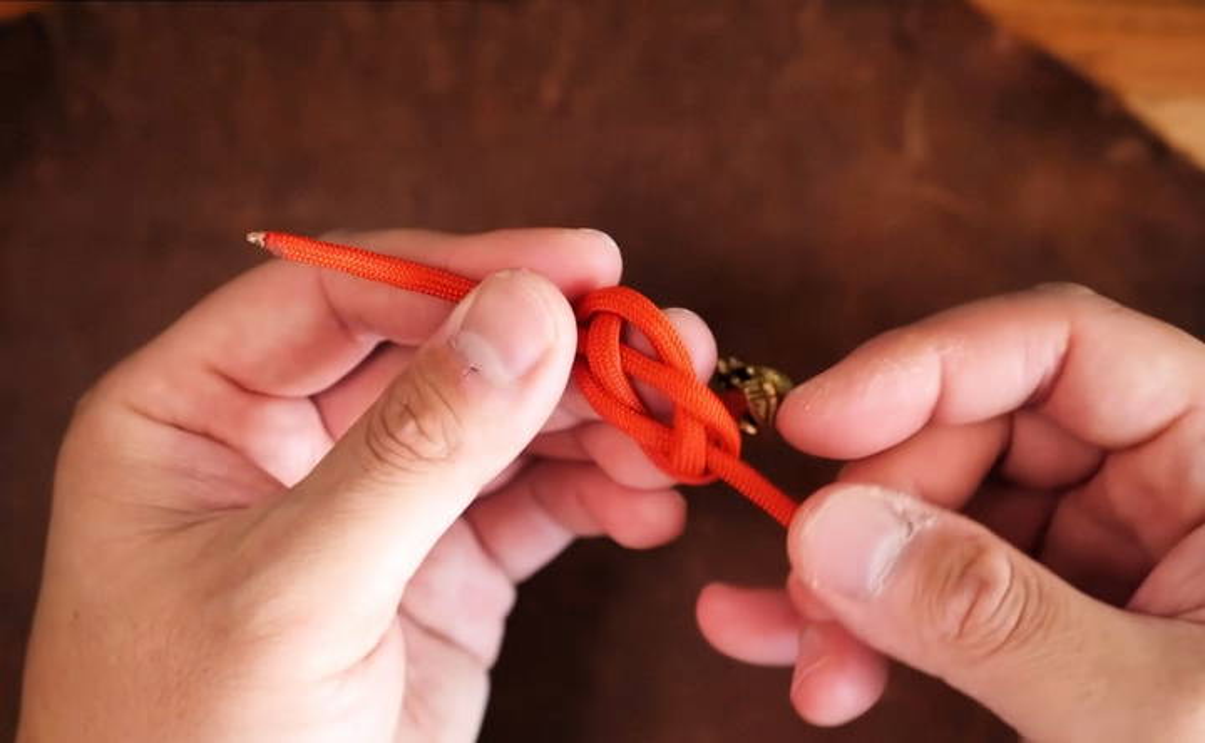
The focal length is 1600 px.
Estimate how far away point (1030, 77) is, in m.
0.359
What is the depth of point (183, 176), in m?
0.372
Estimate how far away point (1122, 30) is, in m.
0.365
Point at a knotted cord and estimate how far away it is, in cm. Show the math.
Location: (594, 368)
Edge pixels: (253, 233), (795, 504)
Apparent span = √((795 - 253)² + (504 - 233)²) = 606 px
Real span ≈ 10.3 cm
Distance = focal length · real span / apparent span = 1600 · 10.3 / 606 = 27.2 cm
